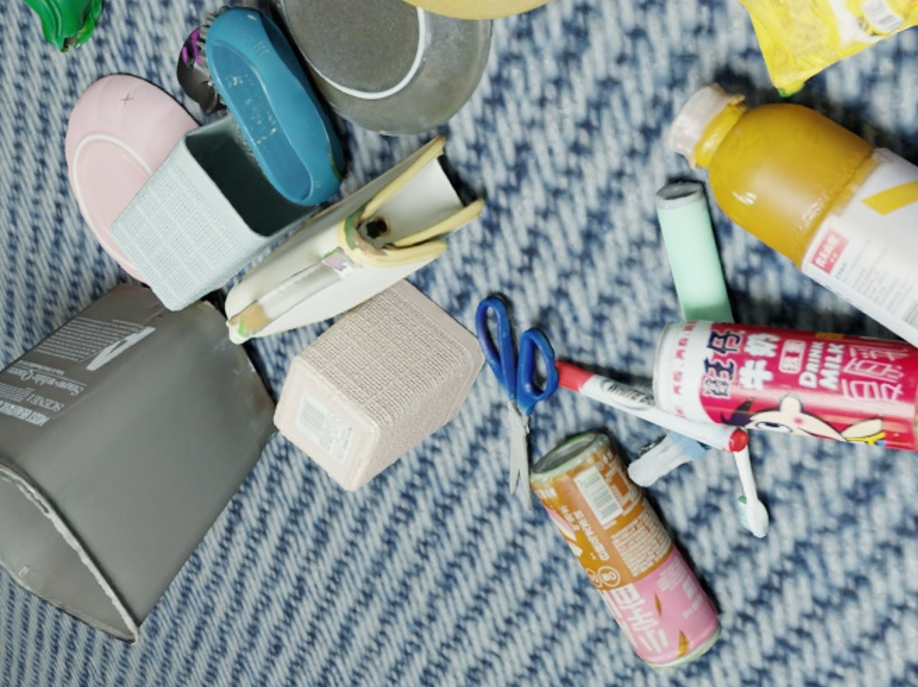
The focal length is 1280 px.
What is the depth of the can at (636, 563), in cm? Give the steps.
Opposite edges: (559, 443), (696, 657)
Physical size across the line of sight ≈ 16.2 cm
Size in pixels = √((696 − 559)² + (657 − 443)²) = 254 px
Depth = focal length × physical size / size in pixels = 1280 × 16.2 / 254 = 81.6 cm
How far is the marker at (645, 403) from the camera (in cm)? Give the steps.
Opposite edges: (558, 372), (747, 446)
Physical size across the line of sight ≈ 11.9 cm
Size in pixels = √((747 − 558)² + (446 − 372)²) = 203 px
Depth = focal length × physical size / size in pixels = 1280 × 11.9 / 203 = 75.0 cm
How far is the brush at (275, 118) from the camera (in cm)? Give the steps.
Opposite edges: (222, 11), (326, 201)
Physical size across the line of sight ≈ 13.9 cm
Size in pixels = √((326 − 222)² + (201 − 11)²) = 217 px
Depth = focal length × physical size / size in pixels = 1280 × 13.9 / 217 = 82.0 cm
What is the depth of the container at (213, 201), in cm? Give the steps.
Opposite edges: (137, 272), (258, 167)
Physical size across the line of sight ≈ 11.2 cm
Size in pixels = √((258 − 137)² + (272 − 167)²) = 160 px
Depth = focal length × physical size / size in pixels = 1280 × 11.2 / 160 = 89.6 cm
